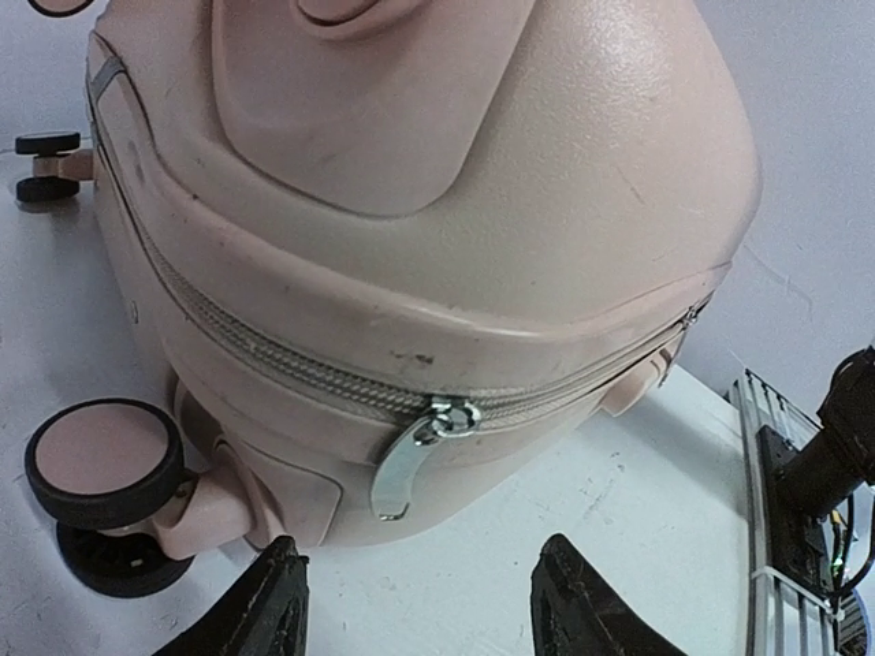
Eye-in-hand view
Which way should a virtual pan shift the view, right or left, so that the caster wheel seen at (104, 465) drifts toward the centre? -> left
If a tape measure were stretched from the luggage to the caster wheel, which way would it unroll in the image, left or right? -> left
